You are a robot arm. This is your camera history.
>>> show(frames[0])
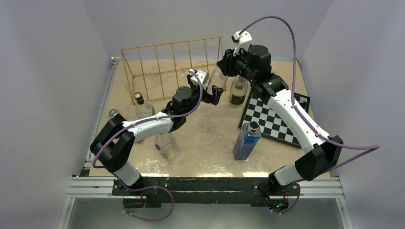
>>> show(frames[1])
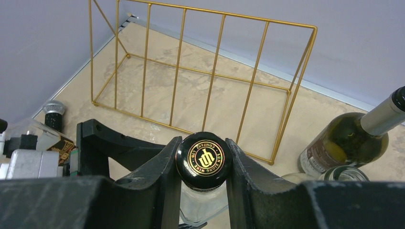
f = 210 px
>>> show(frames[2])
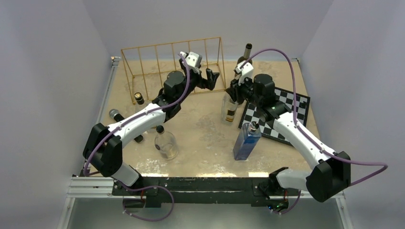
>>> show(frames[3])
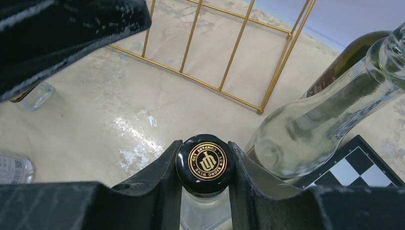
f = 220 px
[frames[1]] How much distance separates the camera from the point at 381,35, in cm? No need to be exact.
38
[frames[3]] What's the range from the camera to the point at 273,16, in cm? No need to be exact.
50
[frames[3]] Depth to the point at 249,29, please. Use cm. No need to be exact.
48
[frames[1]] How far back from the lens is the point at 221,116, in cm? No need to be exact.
53
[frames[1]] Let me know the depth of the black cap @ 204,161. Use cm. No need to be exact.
11
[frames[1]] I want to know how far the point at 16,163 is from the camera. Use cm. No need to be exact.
12
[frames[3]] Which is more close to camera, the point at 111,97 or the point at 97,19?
point at 97,19
